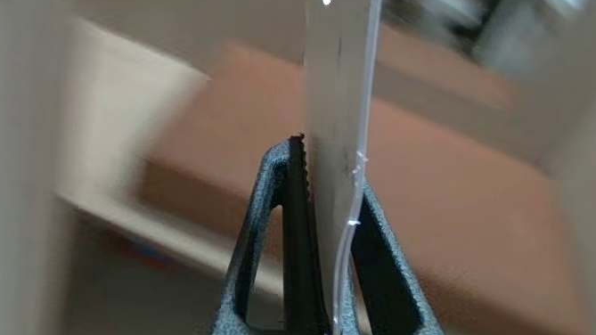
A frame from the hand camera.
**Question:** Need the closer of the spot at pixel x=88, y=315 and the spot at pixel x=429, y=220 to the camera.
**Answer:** Pretty sure it's the spot at pixel x=429, y=220.

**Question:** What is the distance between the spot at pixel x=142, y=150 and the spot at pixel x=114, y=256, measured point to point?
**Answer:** It's about 478 millimeters.

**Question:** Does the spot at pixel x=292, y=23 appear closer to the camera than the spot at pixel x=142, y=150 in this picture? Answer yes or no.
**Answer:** no

